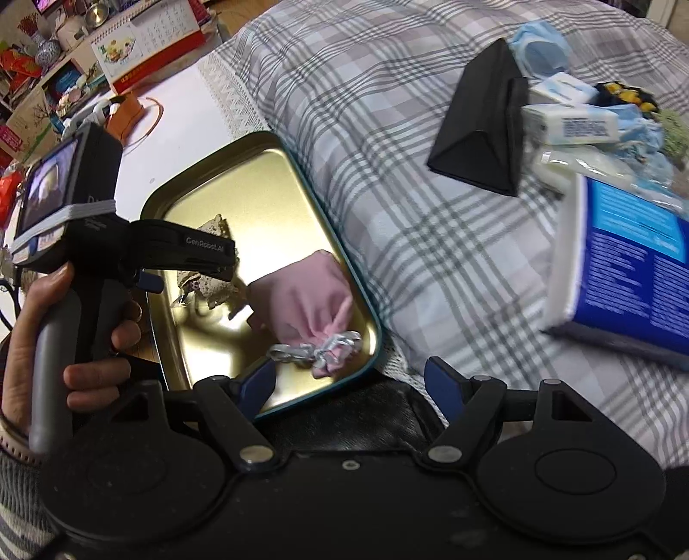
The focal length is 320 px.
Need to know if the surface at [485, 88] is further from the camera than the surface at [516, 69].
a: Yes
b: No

b

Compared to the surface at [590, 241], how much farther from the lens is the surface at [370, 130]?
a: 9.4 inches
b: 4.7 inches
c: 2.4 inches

b

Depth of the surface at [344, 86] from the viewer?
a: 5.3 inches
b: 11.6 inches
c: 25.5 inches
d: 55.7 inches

b

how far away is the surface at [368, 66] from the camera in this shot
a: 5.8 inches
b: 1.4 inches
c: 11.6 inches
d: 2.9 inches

c

